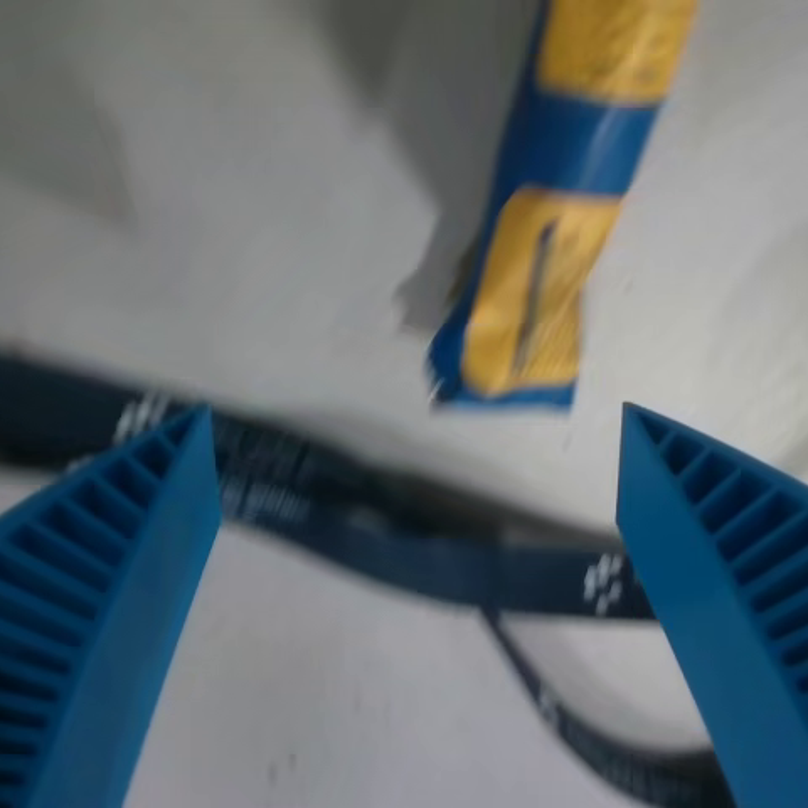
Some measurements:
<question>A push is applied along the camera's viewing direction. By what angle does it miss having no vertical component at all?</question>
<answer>69°.</answer>
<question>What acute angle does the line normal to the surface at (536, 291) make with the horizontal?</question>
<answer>82°.</answer>
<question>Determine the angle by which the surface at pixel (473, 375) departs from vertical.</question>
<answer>65°.</answer>
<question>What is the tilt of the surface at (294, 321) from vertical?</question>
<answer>90°.</answer>
